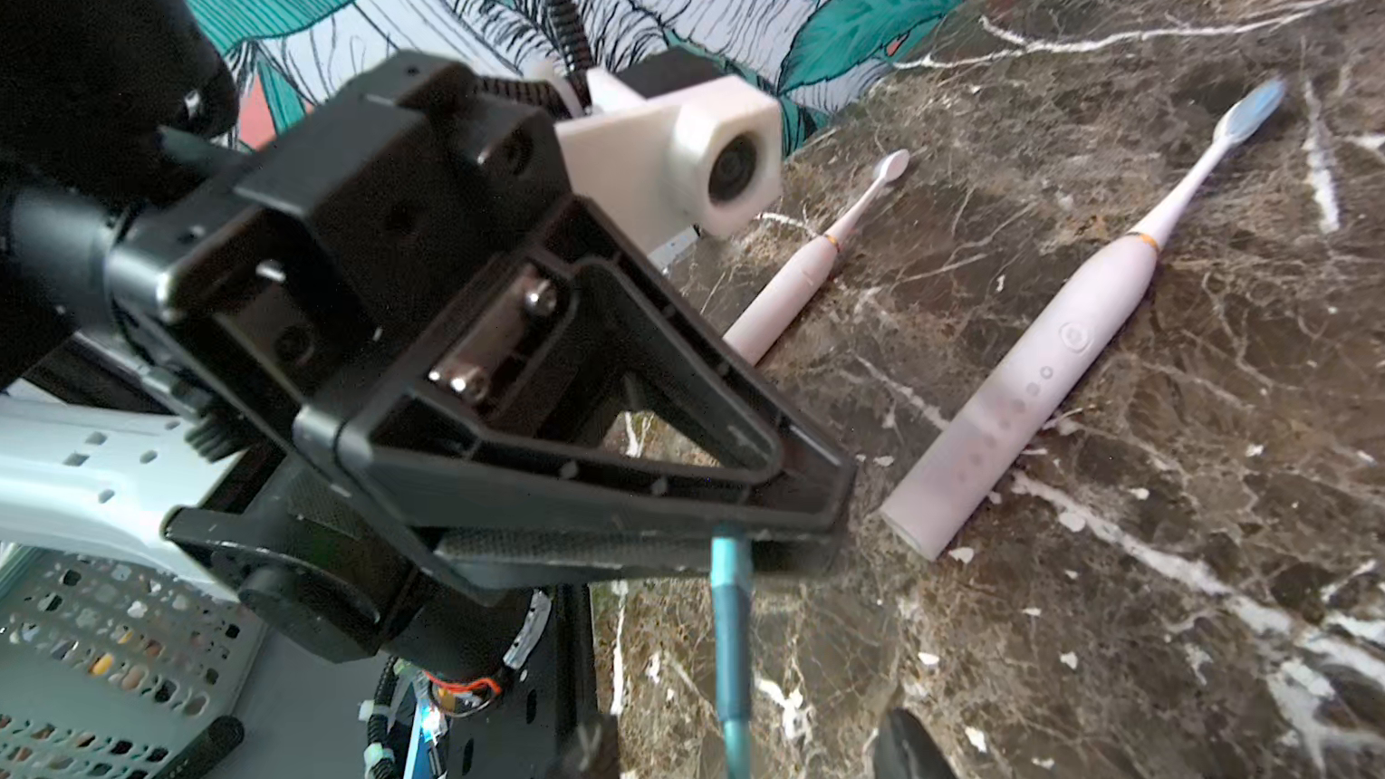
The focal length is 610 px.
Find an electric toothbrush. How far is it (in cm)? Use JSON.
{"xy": [1005, 412], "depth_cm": 21.0}
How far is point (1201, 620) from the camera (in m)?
0.161
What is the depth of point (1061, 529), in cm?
19.7
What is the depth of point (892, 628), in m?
0.211
